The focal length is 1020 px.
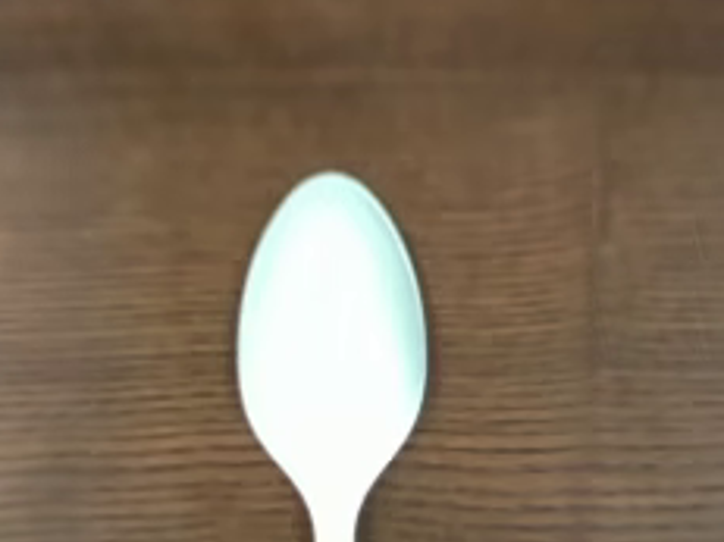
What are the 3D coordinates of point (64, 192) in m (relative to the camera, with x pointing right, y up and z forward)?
(-0.058, 0.015, 0.200)

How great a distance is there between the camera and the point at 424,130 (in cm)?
20.1

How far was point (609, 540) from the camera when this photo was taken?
206 millimetres

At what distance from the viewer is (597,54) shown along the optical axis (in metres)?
0.200

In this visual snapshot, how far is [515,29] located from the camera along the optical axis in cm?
20.0

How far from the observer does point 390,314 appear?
0.200 m

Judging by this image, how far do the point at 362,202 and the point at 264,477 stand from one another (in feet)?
0.192

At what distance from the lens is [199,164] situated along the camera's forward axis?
20.0 centimetres

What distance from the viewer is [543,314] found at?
0.203 m

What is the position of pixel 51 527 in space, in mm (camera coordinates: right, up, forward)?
(-63, -52, 204)

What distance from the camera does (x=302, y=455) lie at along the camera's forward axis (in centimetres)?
20.0

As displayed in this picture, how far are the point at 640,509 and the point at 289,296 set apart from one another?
84 millimetres

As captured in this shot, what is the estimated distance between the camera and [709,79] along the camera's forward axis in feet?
0.659

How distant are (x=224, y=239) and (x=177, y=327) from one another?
2.0cm

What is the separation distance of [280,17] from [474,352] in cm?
7.6

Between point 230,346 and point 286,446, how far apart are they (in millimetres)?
23

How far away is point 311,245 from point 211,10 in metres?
0.049

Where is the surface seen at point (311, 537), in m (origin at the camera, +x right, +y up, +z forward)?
(-0.010, -0.054, 0.205)
